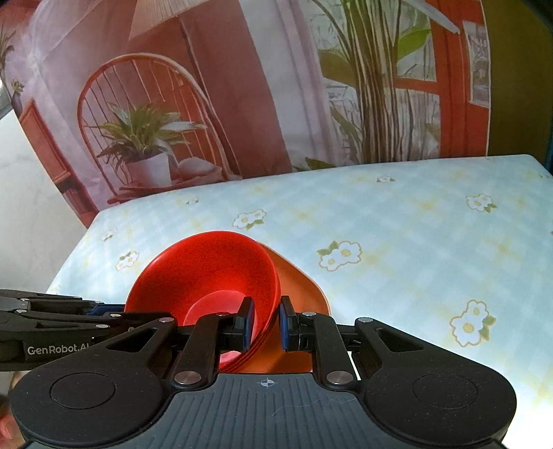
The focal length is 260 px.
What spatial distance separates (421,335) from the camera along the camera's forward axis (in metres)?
0.173

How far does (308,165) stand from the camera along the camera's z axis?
0.481 meters

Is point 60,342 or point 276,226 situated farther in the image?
point 276,226

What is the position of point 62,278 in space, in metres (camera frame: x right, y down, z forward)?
(-0.410, 0.075, 0.401)

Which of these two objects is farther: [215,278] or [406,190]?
[406,190]

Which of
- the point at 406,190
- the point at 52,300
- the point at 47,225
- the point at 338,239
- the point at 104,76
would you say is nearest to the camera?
the point at 52,300

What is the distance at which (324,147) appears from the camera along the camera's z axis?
17.51 inches

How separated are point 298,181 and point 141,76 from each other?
1.239ft

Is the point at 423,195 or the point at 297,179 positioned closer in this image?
the point at 423,195

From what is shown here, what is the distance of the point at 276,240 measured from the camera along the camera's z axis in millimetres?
305

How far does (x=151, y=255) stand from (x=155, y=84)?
1.097 ft

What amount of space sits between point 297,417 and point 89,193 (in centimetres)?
88.9

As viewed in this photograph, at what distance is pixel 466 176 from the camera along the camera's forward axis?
28.5 cm

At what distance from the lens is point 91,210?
2.460 feet

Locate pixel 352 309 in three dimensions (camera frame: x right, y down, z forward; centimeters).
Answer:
(7.6, 6.0, 21.3)

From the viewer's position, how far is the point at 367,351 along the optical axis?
73mm

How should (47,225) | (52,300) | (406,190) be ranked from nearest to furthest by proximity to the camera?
(52,300)
(406,190)
(47,225)

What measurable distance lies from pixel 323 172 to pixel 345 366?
0.373m

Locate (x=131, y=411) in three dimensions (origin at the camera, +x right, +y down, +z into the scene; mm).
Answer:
(-28, 36, 41)

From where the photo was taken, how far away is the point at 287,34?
30.4cm

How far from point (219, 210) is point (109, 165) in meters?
0.440

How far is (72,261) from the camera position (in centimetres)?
43.1

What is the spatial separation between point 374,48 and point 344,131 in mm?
162
